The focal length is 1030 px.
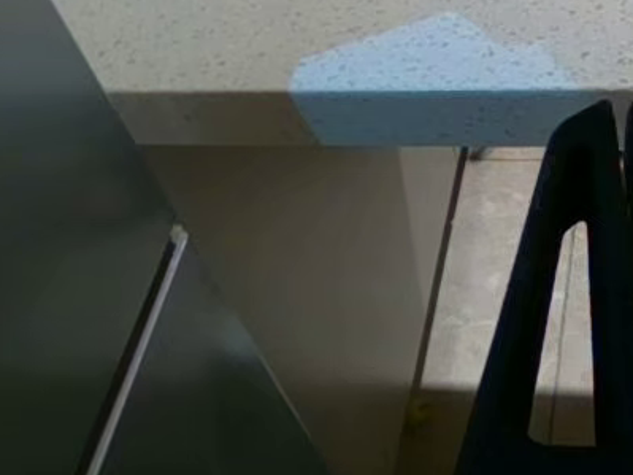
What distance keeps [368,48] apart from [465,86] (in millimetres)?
65

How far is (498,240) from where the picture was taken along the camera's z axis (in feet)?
4.747

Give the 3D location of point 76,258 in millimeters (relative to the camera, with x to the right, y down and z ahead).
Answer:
(-98, 8, 468)

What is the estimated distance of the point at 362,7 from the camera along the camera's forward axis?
55.5cm

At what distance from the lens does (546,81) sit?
475 mm

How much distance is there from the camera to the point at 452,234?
149.5 centimetres

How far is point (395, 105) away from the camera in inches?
20.20

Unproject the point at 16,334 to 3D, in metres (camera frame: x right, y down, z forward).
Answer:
(-0.111, 0.036, 0.429)

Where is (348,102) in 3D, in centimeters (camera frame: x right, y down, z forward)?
(1.8, -6.8, 52.2)

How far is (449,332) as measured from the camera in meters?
1.360

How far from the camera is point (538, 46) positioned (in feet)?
1.613

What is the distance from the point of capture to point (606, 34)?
1.585ft

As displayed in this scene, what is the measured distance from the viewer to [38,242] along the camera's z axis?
0.441 metres

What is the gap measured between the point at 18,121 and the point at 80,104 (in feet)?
0.147
